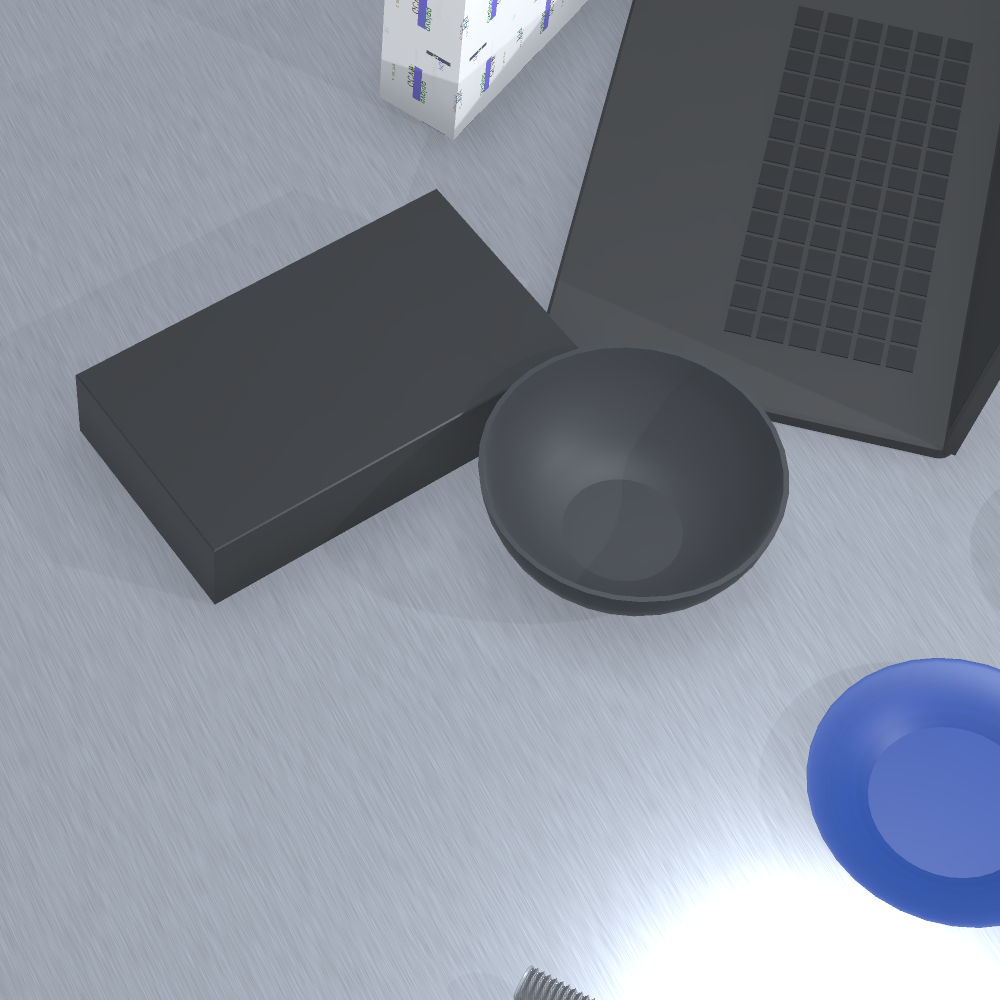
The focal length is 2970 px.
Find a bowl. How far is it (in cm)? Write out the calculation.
Pixel: (632, 478)
Edges: (480, 479), (788, 479)
Size in pixels = 788 - 480 = 308 px
Actual size ~ 16.6 cm
Distance from the camera = focal length * actual size / size in pixels = 2970 * 16.6 / 308 = 160.1 cm
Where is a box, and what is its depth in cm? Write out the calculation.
Pixel: (316, 392)
Edges: (132, 497), (518, 280)
Size in pixels = sqrt((518 - 132)**2 + (497 - 280)**2) = 443 px
Actual size ~ 24.8 cm
Distance from the camera = focal length * actual size / size in pixels = 2970 * 24.8 / 443 = 166.3 cm
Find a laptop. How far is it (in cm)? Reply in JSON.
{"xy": [803, 208], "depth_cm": 177.0}
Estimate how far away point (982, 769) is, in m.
1.576
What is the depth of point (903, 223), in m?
1.769
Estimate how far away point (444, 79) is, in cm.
176.0
